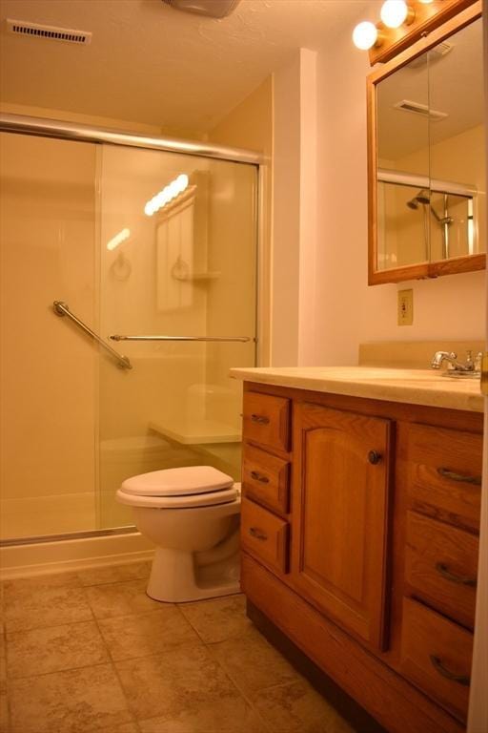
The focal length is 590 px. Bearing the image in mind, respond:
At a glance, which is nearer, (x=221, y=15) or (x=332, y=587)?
(x=332, y=587)

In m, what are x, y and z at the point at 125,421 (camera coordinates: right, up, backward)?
(-0.53, -0.25, -2.65)

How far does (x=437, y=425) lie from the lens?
3.60ft

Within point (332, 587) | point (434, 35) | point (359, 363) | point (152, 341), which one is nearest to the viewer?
point (332, 587)

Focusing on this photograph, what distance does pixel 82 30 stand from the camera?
2.35 metres

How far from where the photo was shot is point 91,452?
3342 mm

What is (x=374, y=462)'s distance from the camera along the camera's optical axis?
4.10 feet

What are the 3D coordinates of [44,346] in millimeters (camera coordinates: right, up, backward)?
(-1106, 108, -3258)

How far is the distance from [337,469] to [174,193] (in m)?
1.81

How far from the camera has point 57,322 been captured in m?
3.27

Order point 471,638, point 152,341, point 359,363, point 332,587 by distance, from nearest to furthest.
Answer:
point 471,638 → point 332,587 → point 359,363 → point 152,341

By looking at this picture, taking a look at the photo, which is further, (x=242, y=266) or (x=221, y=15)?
(x=242, y=266)

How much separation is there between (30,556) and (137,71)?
219 centimetres

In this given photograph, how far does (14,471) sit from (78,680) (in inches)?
71.4

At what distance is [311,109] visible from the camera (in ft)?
8.29

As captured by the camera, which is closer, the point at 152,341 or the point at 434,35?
the point at 434,35

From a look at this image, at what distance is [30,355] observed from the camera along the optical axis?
3.24 m

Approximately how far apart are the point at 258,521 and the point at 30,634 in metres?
0.83

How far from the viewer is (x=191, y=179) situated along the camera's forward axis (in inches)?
109

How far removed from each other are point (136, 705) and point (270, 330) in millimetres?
1704

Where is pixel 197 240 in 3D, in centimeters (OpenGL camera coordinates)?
(-23, 62, -287)

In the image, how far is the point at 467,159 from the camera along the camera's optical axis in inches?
65.2

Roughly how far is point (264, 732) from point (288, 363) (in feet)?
4.99
